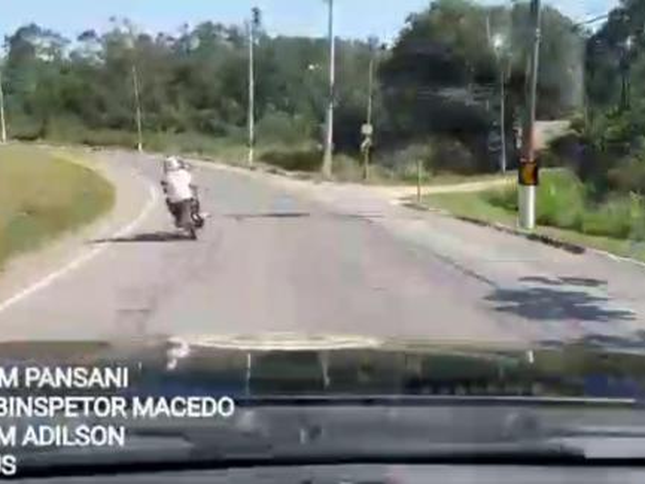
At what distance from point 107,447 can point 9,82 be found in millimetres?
40165

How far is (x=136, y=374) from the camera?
3499mm

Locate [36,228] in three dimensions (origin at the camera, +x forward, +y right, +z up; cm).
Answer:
(2432, -444, 21)

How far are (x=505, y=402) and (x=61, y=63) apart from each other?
44367 millimetres

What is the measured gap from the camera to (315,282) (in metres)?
16.5

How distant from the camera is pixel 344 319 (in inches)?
504

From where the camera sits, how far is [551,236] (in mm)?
27145

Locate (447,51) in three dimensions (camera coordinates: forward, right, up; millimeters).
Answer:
(65134, 5215, 7946)

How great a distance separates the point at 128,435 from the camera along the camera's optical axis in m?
2.80

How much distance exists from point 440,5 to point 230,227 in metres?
36.6

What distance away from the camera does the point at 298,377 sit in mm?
3415

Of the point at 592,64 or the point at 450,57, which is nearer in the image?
the point at 592,64

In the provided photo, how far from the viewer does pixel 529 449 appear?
2.73 metres

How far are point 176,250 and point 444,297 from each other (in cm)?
671

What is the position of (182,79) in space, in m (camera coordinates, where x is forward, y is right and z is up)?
(59.37, -5.31, 6.16)

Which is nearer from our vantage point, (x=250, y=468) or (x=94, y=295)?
(x=250, y=468)

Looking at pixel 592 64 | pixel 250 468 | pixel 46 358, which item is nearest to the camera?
pixel 250 468

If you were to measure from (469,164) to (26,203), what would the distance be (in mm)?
34842

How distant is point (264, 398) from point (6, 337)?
856cm

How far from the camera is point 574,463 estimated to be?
8.88ft

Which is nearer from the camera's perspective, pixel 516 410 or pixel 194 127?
pixel 516 410

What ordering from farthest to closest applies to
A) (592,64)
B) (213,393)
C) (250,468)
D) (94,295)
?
(592,64) > (94,295) > (213,393) > (250,468)

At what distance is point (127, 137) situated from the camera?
63465 mm
